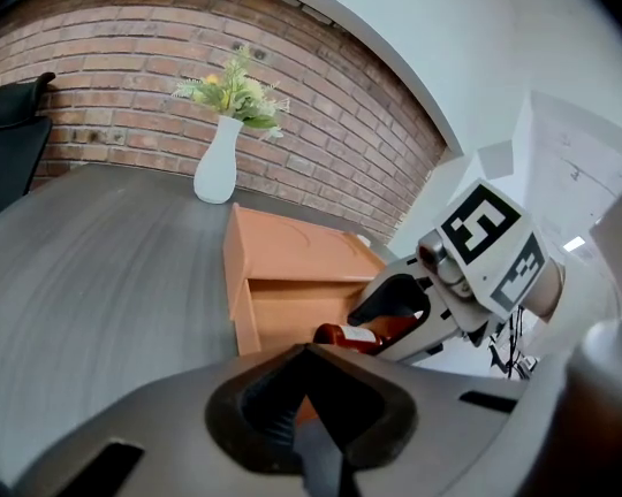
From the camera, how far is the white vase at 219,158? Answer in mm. ~338 mm.
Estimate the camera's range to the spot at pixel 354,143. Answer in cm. ~63.3 cm.
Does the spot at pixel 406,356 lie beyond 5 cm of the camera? Yes.
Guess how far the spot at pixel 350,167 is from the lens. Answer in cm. ~69.0 cm.
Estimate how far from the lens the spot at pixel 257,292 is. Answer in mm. ~189 mm.
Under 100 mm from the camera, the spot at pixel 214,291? No.
